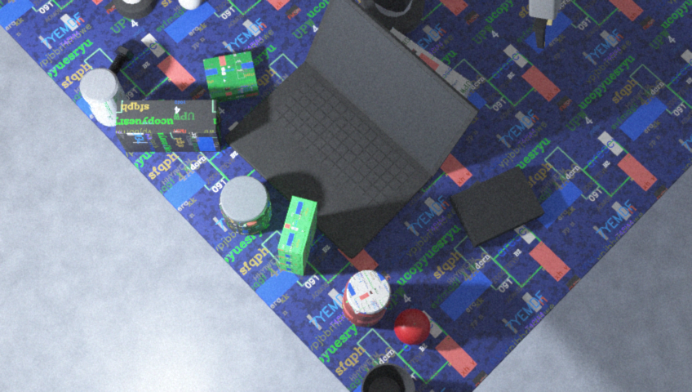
1. What does the box @ (169, 126) measure lengthwise in centimeters? No need to be exact. Say it as you would aloud.
eighteen centimetres
2. Measured side to side, is the jar @ (246, 205) larger than 20 centimetres? Reply YES or NO.
NO
3. Let me check the distance from the jar @ (246, 205) to the box @ (169, 126). Give it in centimeters. No need to be exact. Say it as you would aloud.
nineteen centimetres
4. Quick question, how long is the can in centimeters? No need to be exact. Say it as you would aloud.
nine centimetres
